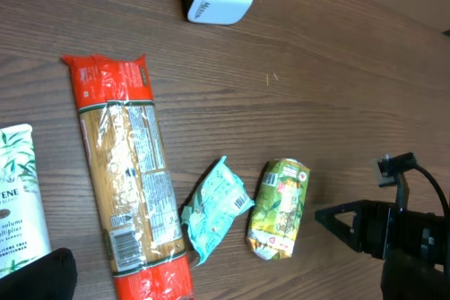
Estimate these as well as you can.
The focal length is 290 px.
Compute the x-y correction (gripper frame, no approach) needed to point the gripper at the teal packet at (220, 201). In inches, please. left by 0.2, then down by 5.5
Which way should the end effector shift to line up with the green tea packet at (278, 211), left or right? right
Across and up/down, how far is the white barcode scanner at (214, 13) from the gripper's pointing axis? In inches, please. left by 0.5, then up by 3.1
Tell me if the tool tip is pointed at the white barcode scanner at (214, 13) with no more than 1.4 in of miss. no
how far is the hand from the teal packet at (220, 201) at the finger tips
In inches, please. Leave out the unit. 11.0
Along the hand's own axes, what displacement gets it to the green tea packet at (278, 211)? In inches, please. right by 2.9, then down by 6.4, then forward by 10.0
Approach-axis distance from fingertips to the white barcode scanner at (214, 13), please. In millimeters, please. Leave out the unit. 385
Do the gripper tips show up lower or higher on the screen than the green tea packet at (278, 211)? lower
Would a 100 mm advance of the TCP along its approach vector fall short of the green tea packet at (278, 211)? yes
